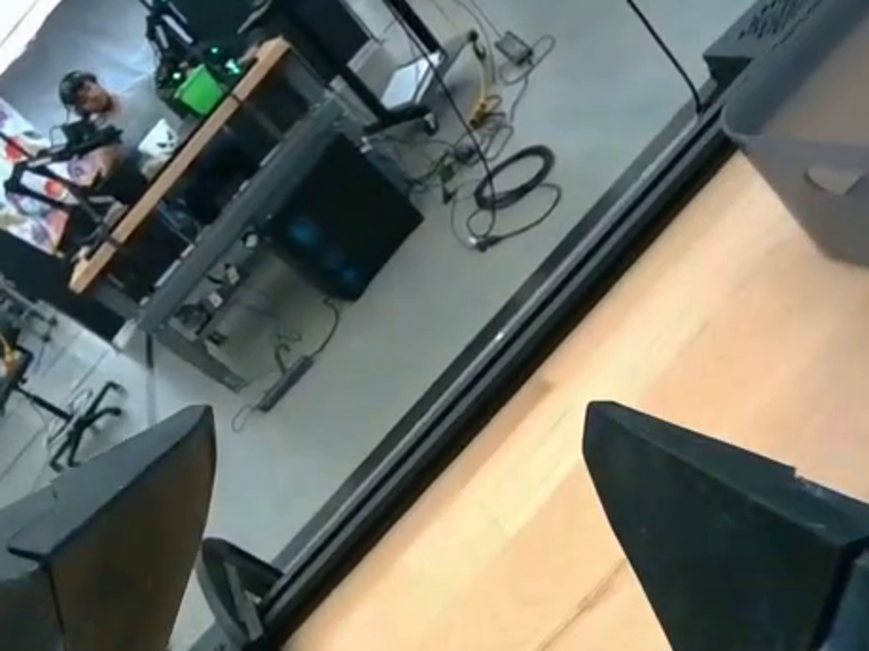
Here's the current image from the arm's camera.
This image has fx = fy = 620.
Query: vertical distance from gripper axis to the grey bin located at (x=833, y=118) (tool frame)?
(A) 2 inches down
(B) 2 inches up
Result: (B) 2 inches up
Query: From the jaws, how far left or right is the grey bin located at (x=833, y=118)?
(A) 8 inches to the right
(B) 8 inches to the left
Result: (A) 8 inches to the right
Query: Along the approach vector, what's the offset from the TCP to the grey bin located at (x=833, y=118)?
(A) 7 inches
(B) 4 inches
Result: (A) 7 inches
